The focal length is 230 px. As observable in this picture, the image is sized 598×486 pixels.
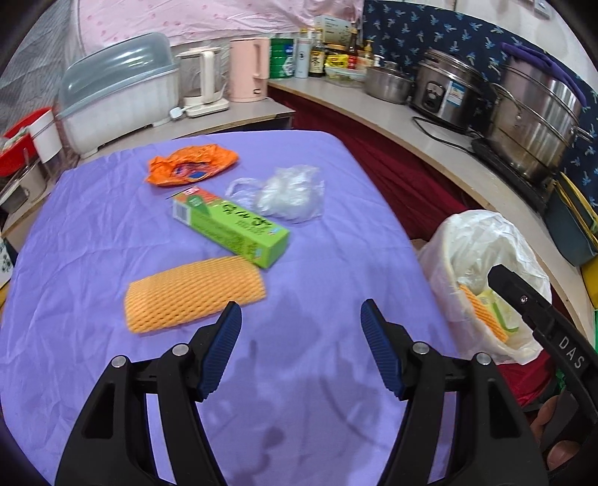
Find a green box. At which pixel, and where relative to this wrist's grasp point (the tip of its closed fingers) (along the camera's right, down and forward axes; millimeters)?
[232,224], offset (-69, -54, 99)

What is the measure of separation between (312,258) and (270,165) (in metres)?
0.191

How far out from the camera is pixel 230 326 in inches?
3.87

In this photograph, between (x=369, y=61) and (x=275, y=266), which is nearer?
(x=275, y=266)

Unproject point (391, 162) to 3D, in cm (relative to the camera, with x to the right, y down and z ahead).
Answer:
(23.8, -20.9, 53.8)

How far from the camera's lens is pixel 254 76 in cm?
60.7

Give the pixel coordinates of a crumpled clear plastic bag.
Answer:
(288, 194)

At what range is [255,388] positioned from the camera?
0.159m

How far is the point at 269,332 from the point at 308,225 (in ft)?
0.460

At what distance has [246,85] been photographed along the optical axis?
2.065ft

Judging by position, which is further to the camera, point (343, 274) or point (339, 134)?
point (339, 134)

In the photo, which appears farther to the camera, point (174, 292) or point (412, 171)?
point (412, 171)

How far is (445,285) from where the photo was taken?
223mm

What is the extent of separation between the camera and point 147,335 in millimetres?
168

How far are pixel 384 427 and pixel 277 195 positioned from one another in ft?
0.862

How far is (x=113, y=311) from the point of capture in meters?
0.173

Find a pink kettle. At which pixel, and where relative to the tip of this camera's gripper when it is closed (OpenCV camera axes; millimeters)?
[249,67], offset (-166, -609, 448)

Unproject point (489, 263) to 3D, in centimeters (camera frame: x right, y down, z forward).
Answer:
(36.1, 4.0, 32.6)

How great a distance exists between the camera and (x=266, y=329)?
19.5 cm

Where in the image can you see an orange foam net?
[194, 299]

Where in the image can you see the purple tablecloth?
(93,261)

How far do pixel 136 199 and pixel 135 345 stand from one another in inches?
8.79

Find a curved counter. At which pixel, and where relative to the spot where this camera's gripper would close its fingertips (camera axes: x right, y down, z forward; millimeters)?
(411, 132), offset (275, -307, 343)
